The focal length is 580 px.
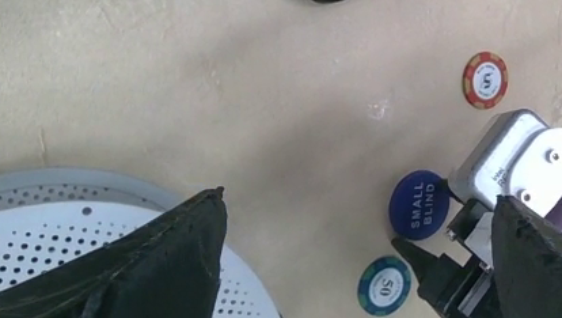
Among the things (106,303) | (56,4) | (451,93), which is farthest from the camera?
(451,93)

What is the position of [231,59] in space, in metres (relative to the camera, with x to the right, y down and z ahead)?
(-0.025, -0.054, 0.323)

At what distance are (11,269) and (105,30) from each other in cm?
11.8

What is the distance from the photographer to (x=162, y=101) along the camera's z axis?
1.032ft

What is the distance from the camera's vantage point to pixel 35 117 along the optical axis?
296 mm

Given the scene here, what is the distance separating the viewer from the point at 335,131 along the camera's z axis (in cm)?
35.5

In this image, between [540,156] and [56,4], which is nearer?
[540,156]

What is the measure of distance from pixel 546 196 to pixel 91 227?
0.584 ft

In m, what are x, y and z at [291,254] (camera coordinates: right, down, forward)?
(0.008, 0.057, 0.360)

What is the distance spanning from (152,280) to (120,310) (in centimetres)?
1.2

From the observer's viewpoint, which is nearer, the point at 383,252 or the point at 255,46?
the point at 255,46

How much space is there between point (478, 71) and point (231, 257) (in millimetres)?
219

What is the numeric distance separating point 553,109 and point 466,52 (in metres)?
0.101

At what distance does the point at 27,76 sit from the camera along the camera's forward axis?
29.1cm

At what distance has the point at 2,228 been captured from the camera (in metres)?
0.237

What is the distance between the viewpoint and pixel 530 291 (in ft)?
0.338

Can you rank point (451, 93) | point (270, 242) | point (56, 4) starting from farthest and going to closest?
point (451, 93), point (270, 242), point (56, 4)

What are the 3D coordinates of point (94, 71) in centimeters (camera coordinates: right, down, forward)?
(-8.8, -4.3, 30.0)

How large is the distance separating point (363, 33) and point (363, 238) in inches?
5.13

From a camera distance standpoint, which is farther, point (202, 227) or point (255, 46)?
point (255, 46)

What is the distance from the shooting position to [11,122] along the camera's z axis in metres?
0.292

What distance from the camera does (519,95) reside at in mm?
406

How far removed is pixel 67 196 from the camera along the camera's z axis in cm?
30.3
